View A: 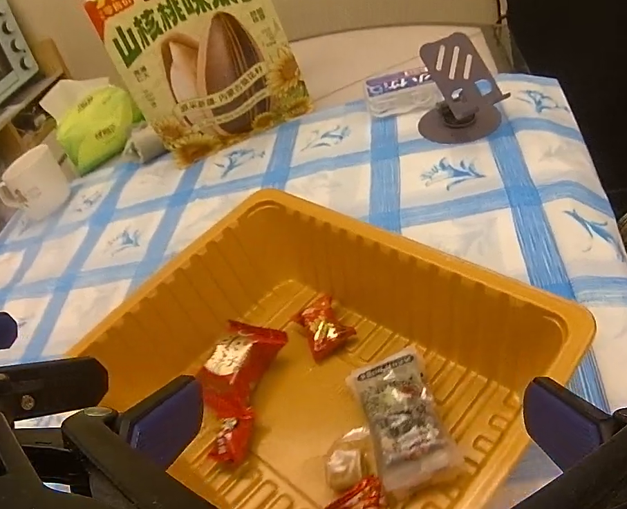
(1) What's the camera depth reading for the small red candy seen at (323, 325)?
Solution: around 34.2 centimeters
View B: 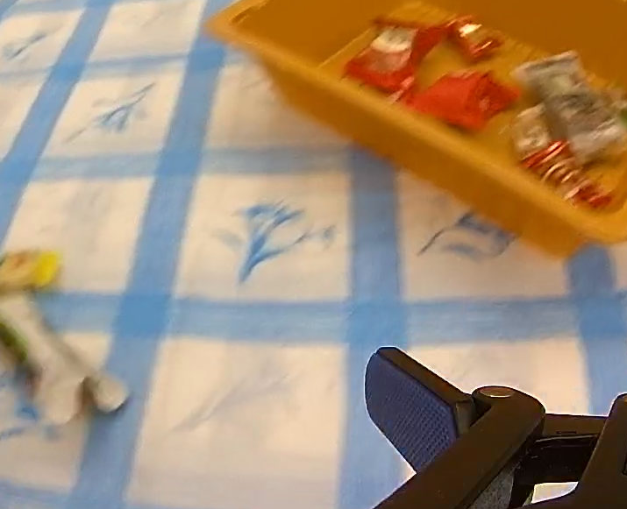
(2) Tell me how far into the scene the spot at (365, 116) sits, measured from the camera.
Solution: around 35.5 centimeters
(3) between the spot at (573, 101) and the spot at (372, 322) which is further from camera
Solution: the spot at (573, 101)
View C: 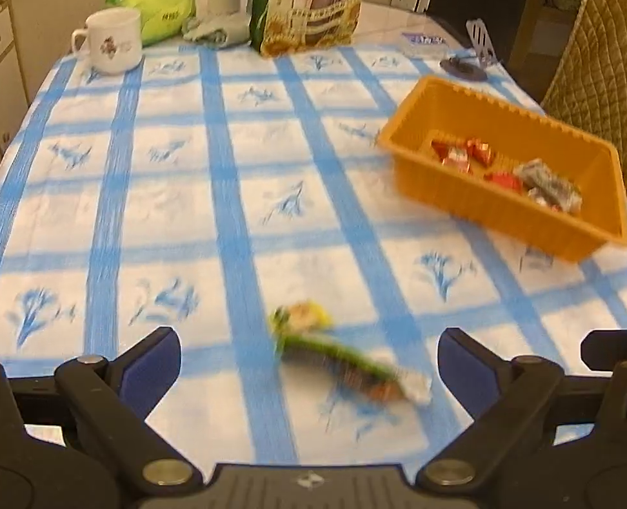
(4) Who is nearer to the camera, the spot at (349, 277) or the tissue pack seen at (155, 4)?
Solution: the spot at (349, 277)
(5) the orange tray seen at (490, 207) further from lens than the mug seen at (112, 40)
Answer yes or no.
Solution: no
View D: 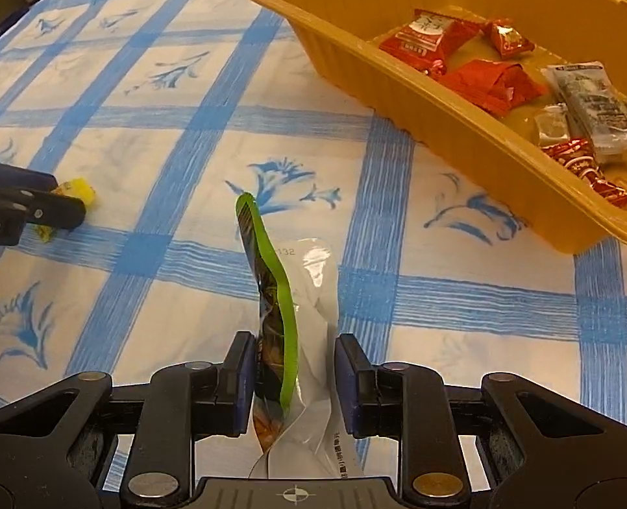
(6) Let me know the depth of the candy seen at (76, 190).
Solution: around 26.6 centimeters
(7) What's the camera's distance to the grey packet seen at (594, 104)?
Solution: around 25.0 centimeters
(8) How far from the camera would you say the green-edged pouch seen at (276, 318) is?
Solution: around 13.2 centimeters
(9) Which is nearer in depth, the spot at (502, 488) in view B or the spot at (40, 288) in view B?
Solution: the spot at (502, 488) in view B
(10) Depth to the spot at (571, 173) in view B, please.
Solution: around 34.1 centimeters
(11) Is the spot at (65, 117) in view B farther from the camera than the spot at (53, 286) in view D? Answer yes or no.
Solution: yes
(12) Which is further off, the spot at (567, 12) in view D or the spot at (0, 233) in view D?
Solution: the spot at (567, 12) in view D
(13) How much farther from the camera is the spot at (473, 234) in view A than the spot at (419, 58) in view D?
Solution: 9.2 centimeters
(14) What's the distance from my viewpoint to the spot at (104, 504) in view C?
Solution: around 5.3 centimeters
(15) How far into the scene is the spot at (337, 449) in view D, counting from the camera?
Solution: around 12.1 centimeters
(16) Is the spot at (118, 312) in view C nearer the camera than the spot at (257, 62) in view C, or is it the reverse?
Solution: the spot at (118, 312) in view C
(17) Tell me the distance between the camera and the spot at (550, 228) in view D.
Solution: around 21.5 centimeters
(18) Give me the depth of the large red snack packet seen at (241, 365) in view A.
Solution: around 32.8 centimeters
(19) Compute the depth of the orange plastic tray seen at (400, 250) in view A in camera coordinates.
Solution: around 30.5 centimeters
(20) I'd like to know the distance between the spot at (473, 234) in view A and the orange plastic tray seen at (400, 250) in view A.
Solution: around 10.8 centimeters
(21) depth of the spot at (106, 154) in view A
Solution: around 73.9 centimeters
